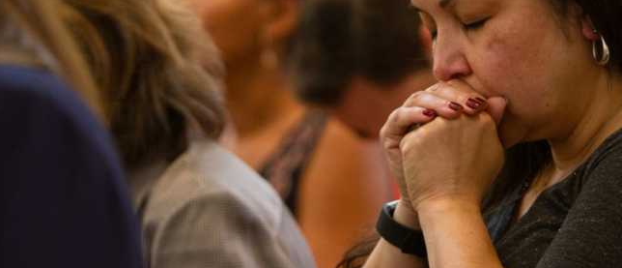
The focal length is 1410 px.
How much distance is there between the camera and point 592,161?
1820 millimetres

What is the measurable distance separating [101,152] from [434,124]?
30.3 inches

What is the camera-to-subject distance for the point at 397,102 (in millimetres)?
3737

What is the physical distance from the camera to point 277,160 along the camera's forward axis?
3.98 m

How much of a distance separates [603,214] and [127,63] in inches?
37.1

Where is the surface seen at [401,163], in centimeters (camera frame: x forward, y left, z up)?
(203, -13, -4)

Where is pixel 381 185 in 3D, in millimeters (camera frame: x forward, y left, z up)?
(3786, -188, -137)

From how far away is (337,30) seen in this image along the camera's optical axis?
3829mm

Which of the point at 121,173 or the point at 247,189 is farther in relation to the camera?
the point at 247,189

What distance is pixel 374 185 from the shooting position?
3775 millimetres

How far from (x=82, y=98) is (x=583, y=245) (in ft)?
2.19

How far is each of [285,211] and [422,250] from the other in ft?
1.41

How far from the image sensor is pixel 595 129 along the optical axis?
6.19ft

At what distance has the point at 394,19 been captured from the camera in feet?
12.1

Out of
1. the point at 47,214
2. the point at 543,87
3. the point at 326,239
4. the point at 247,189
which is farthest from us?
the point at 326,239

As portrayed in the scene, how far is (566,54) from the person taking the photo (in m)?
1.85

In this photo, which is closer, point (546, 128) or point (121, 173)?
point (121, 173)

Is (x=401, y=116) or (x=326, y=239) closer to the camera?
(x=401, y=116)

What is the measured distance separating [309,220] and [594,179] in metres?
2.02

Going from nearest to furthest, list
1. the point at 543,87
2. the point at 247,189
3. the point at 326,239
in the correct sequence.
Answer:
the point at 543,87, the point at 247,189, the point at 326,239

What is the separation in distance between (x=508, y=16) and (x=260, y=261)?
0.60 metres

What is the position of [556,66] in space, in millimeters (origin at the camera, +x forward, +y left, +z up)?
(1853, -324, 89)

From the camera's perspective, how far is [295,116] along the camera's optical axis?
13.7 ft
